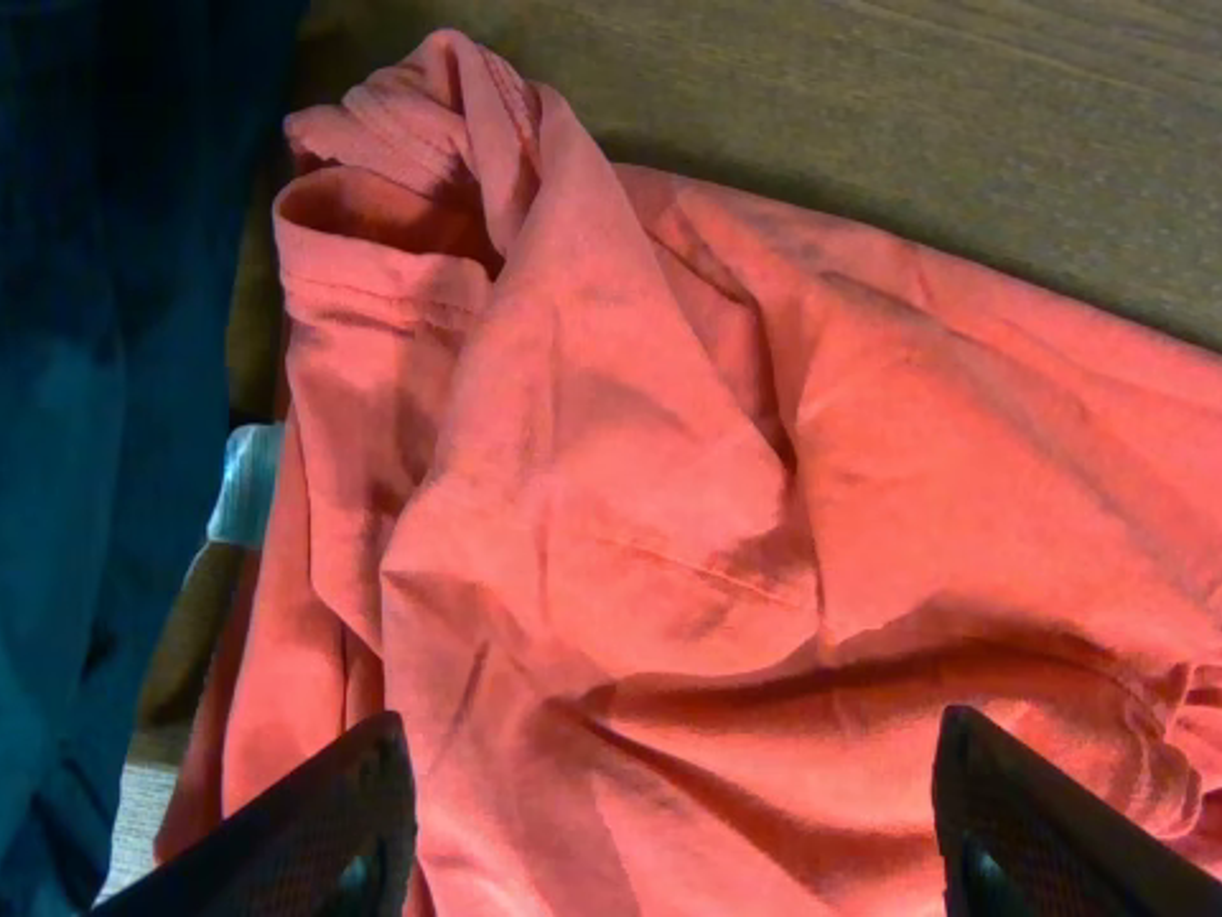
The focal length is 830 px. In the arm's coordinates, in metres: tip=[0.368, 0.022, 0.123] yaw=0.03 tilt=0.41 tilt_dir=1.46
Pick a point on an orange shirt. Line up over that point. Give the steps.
Orange shirt: at (703, 513)
Where the gripper would land: (644, 570)
Error right in the picture ≈ 0.014 m
Error up in the picture ≈ 0.015 m
Picture right, in the arm's axes = (cos(yaw), sin(yaw)) = (cos(0.03), sin(0.03)) = (1.000, 0.030)
Picture up, in the arm's axes = (-sin(yaw), cos(yaw)) = (-0.030, 1.000)
Move = error right × picture right + error up × picture up = 0.014 × (1.000, 0.030) + 0.015 × (-0.030, 1.000) = (0.014, 0.015) m
Target = tip + move = (0.368, 0.022) + (0.014, 0.015) = (0.382, 0.037) m
Distance to move = √(0.014² + 0.015²) = 0.021 m
Lined up already (within 0.02 m)? 0.021 ≥ 0.02, so no
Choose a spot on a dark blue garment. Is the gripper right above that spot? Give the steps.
Dark blue garment: at (16, 383)
Where the gripper would land: (644, 570)
Error right in the picture ≈ -0.121 m
Error up in the picture ≈ 0.044 m
Picture right, in the arm's axes = (cos(yaw), sin(yaw)) = (cos(0.03), sin(0.03)) = (1.000, 0.030)
Picture up, in the arm's axes = (-sin(yaw), cos(yaw)) = (-0.030, 1.000)
Move = error right × picture right + error up × picture up = -0.121 × (1.000, 0.030) + 0.044 × (-0.030, 1.000) = (-0.122, 0.040) m
Target = tip + move = (0.368, 0.022) + (-0.122, 0.040) = (0.246, 0.062) m
Distance to move = √((-0.122)² + 0.040²) = 0.128 m
Lined up (within 0.02 m)? 0.128 ≥ 0.02, so no
